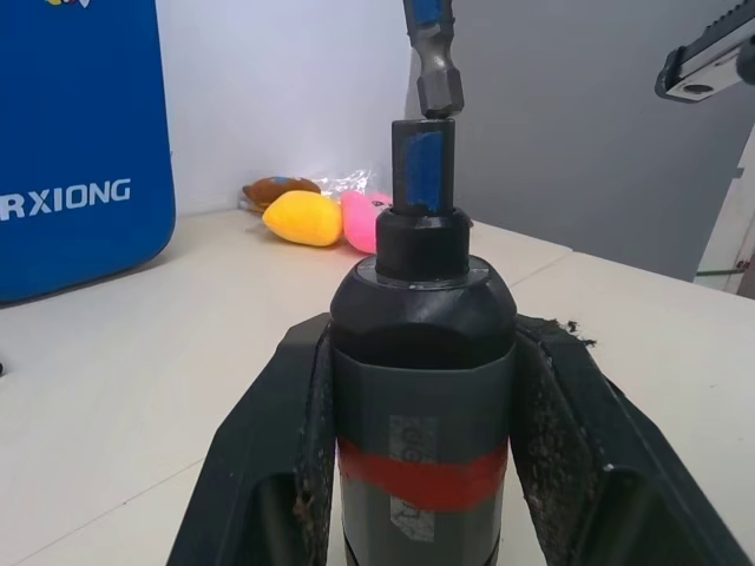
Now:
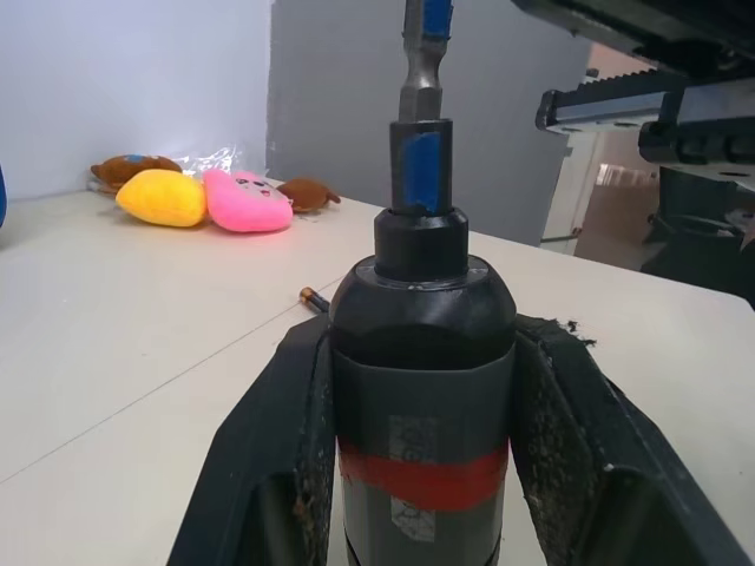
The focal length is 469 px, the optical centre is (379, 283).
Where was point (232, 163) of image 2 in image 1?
[367, 184]
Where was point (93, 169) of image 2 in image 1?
[244, 189]
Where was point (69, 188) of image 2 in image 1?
[223, 206]
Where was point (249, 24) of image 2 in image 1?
[391, 50]
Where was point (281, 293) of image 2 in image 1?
hidden
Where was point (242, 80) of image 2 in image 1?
[381, 105]
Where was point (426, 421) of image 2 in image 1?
on the gripper
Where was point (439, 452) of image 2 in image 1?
on the gripper
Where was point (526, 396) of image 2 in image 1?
on the gripper
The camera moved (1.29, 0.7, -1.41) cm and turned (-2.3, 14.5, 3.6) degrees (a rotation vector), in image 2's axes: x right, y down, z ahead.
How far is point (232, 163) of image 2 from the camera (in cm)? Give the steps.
In image 1: (367, 184)
Lens distortion: small
Without the rotation = (367, 184) rotated by (2.3, -14.5, -3.6) degrees = (237, 164)
Shift in x = 237 − 232 = 5 px, too small to triangulate
Depth ≈ 71.4 cm
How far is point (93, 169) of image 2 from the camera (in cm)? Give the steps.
In image 1: (244, 189)
Lens distortion: small
Without the rotation = (244, 189) rotated by (2.3, -14.5, -3.6) degrees = (93, 171)
Shift in y = 171 − 169 = 2 px, too small to triangulate
Depth ≈ 59.0 cm
